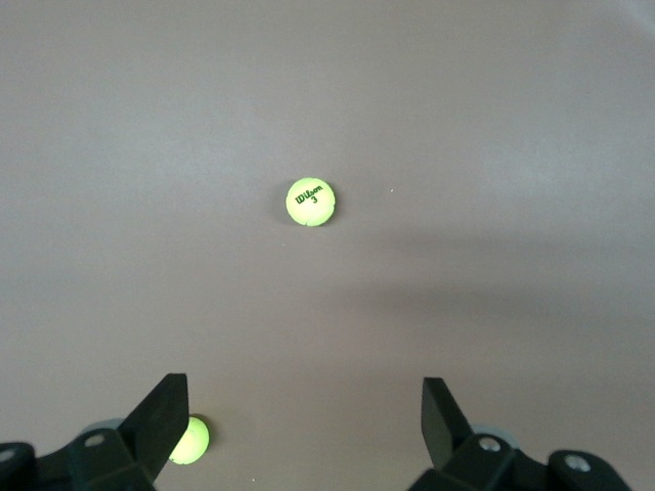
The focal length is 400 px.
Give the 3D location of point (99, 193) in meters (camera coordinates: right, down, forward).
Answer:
(-0.348, -0.084, 0.594)

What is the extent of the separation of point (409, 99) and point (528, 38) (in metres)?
0.191

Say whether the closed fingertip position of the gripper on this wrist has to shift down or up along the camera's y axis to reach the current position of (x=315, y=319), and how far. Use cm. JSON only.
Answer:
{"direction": "down", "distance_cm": 4.8}

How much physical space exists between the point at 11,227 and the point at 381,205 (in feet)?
1.847

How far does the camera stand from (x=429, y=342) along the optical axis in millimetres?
632

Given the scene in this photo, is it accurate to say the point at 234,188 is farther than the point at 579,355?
No

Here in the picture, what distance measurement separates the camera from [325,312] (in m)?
0.623

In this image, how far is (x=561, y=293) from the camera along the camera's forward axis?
0.623 meters

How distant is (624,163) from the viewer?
597mm

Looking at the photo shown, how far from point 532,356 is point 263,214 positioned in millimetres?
486

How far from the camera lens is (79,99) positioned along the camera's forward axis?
1.885ft

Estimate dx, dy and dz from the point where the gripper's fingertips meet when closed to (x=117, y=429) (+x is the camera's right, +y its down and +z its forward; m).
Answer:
(-0.053, -0.009, -0.048)

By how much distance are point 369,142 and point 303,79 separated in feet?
0.436

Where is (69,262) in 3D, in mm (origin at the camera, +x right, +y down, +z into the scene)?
(-404, 19, 607)

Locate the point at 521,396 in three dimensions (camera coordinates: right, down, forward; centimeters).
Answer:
(31.3, 24.1, 64.7)

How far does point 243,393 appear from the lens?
64.1 cm

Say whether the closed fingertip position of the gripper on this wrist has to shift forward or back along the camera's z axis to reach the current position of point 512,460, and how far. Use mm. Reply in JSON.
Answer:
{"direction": "back", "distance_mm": 65}

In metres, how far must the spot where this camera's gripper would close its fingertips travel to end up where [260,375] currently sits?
0.504

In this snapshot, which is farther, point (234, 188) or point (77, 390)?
point (77, 390)

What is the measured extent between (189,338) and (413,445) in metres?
0.408

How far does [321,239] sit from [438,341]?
24.7cm

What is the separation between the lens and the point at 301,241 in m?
0.607

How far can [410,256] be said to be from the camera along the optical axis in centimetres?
61.2

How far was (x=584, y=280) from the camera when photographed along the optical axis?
0.621 meters

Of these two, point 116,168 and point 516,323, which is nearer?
point 116,168
